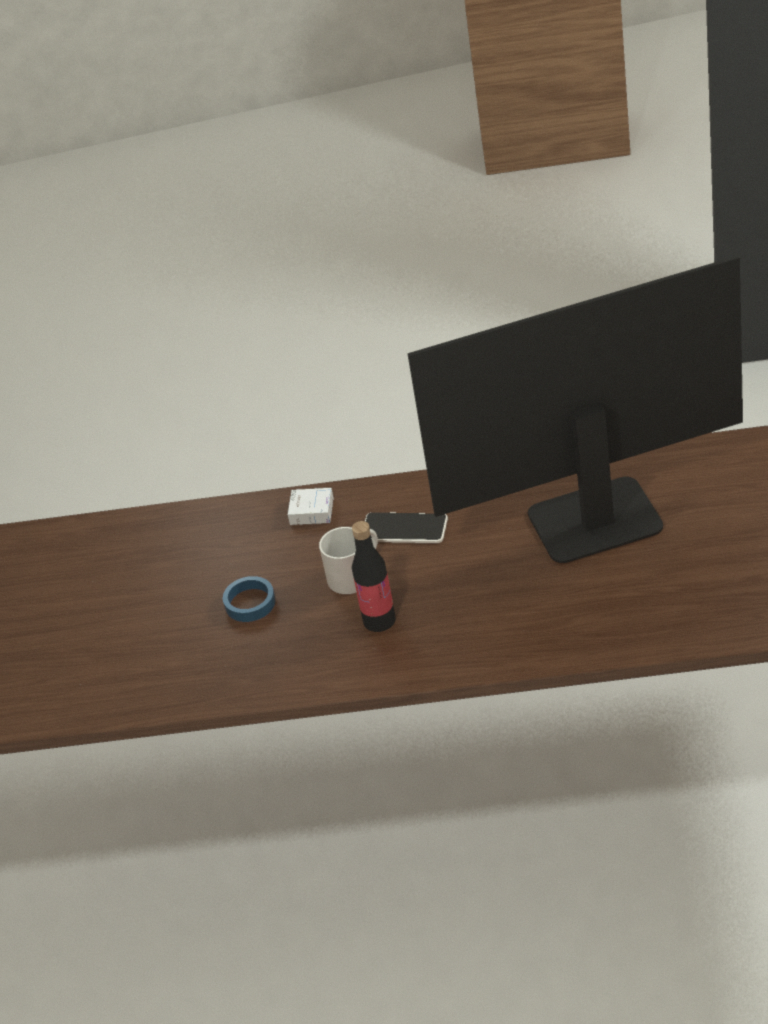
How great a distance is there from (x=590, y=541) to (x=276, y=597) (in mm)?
588

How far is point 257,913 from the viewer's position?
3808 mm

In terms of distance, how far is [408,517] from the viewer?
12.041 ft

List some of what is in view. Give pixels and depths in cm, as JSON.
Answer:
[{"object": "phone", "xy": [407, 527], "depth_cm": 365.0}]

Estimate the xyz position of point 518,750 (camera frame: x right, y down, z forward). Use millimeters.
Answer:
(280, 497, 4021)

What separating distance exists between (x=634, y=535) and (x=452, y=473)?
1.237ft

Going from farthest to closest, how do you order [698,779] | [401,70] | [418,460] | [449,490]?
1. [401,70]
2. [418,460]
3. [698,779]
4. [449,490]

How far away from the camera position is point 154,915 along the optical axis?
3.839 metres

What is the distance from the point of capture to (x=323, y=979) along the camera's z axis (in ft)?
12.048

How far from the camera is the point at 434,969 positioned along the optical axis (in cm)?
365.4

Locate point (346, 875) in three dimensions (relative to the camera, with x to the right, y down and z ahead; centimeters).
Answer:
(-7.5, 72.4, 384.6)

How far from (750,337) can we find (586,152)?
106.6 cm

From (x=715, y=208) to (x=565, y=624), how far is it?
4.969 ft

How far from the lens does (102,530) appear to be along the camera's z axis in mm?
3780

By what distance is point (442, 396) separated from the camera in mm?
3306

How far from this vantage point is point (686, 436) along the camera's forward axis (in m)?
3.529

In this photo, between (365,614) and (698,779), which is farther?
(698,779)

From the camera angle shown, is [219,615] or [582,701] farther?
[582,701]
